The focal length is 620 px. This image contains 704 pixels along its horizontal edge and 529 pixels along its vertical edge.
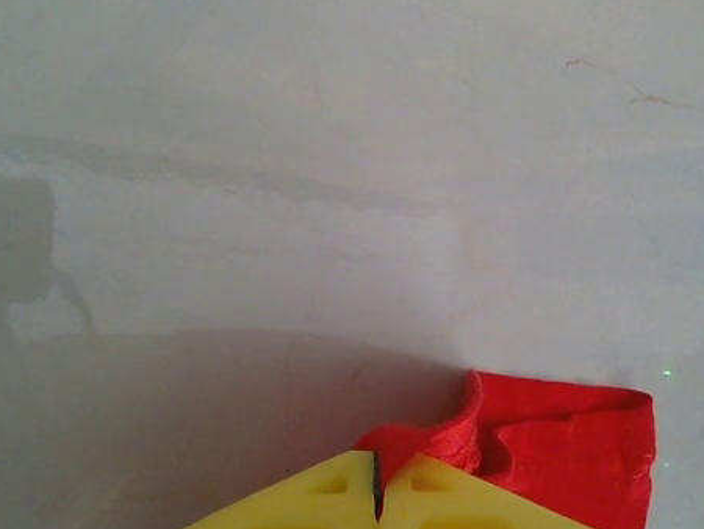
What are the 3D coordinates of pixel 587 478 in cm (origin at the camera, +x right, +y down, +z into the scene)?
(7.1, 6.4, 18.3)

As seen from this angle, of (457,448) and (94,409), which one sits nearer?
(94,409)

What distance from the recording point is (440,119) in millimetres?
153

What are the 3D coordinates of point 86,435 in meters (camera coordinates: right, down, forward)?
(-0.048, 0.031, 0.113)

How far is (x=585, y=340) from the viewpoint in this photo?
18.6 centimetres

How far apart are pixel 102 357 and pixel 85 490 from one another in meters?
0.02

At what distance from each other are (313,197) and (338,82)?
0.03 metres

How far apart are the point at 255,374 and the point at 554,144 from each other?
4.24 inches

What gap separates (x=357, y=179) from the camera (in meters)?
0.14

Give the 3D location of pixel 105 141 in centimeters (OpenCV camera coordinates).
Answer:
(-4.5, -2.2, 11.2)

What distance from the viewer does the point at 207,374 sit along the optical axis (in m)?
0.12

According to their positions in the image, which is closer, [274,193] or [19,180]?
[19,180]

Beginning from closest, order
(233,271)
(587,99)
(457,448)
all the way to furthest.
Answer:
(233,271) → (457,448) → (587,99)

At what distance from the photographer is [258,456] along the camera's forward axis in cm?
13.1

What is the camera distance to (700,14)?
0.698 feet

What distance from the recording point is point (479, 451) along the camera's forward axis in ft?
0.53

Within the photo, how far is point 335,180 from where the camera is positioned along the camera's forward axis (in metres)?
0.14

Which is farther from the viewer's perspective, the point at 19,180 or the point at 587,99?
the point at 587,99

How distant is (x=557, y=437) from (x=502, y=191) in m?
0.07

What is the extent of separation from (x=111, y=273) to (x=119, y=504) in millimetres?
43

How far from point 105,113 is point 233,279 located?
3.9 centimetres

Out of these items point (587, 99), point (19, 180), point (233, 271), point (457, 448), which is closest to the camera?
point (19, 180)

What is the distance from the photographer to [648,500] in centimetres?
20.0
